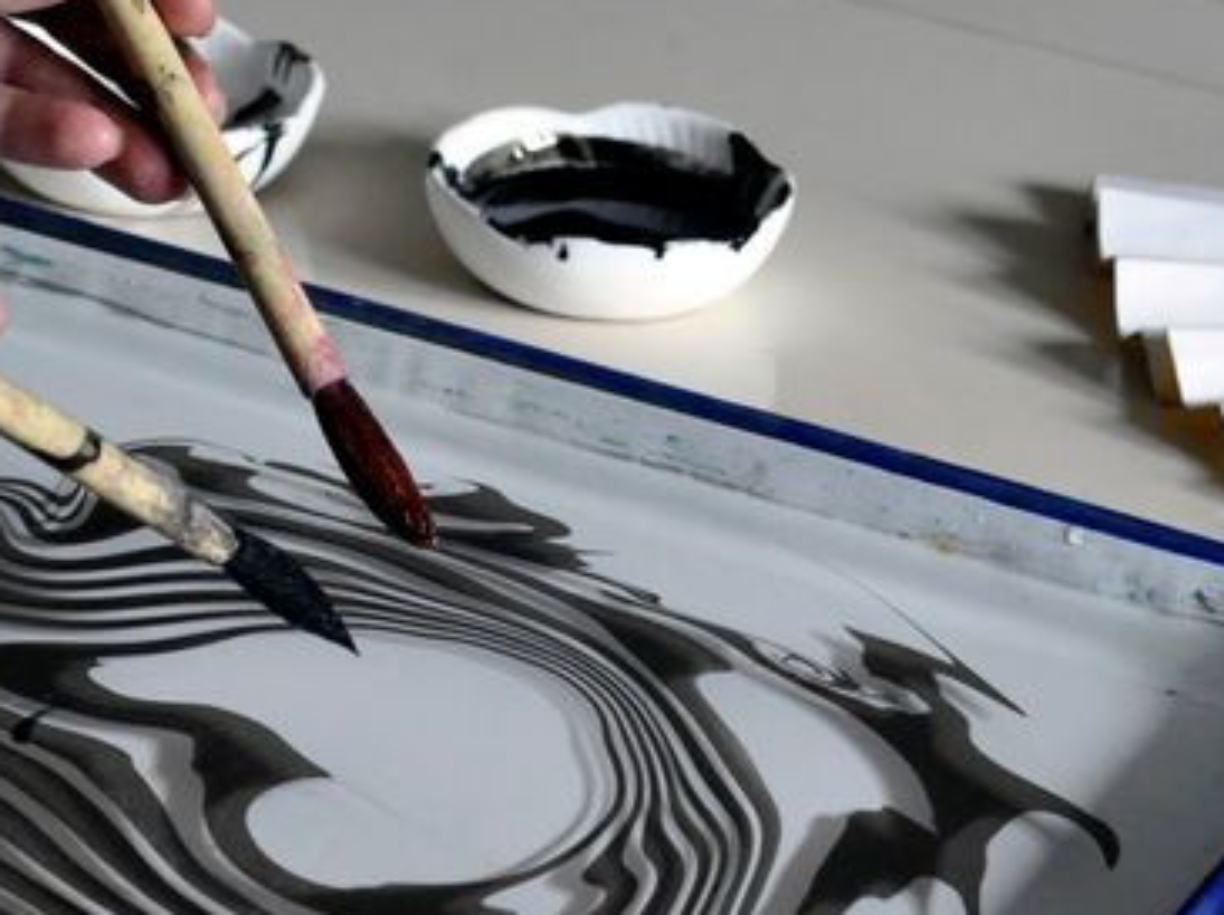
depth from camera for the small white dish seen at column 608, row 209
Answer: 1.22 m
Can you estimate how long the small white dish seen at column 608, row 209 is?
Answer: 0.09 m
